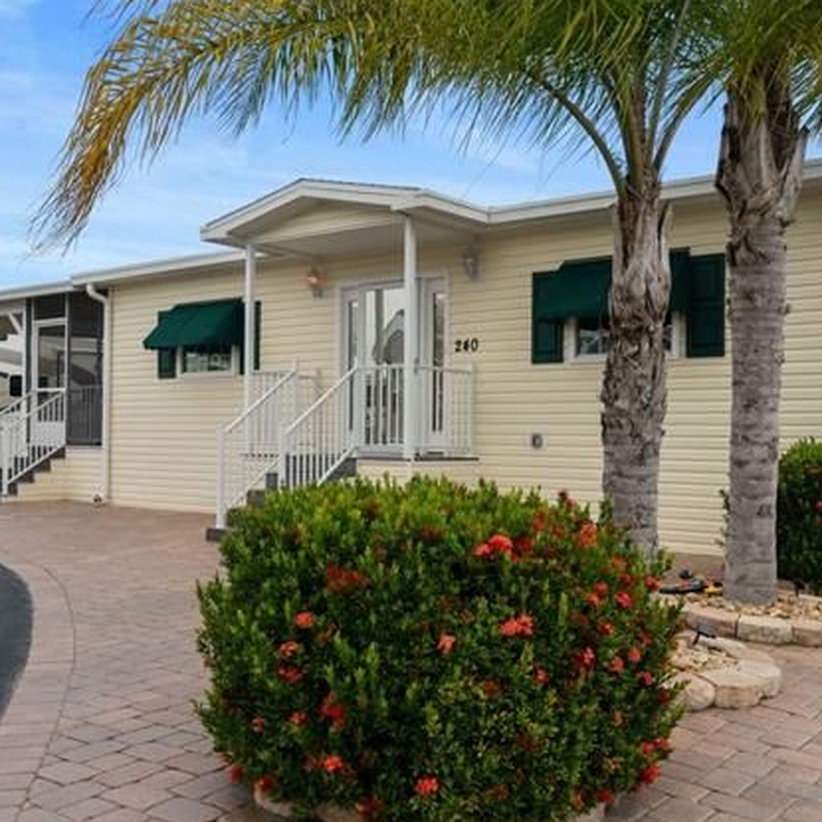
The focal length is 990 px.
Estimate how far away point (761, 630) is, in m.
5.73
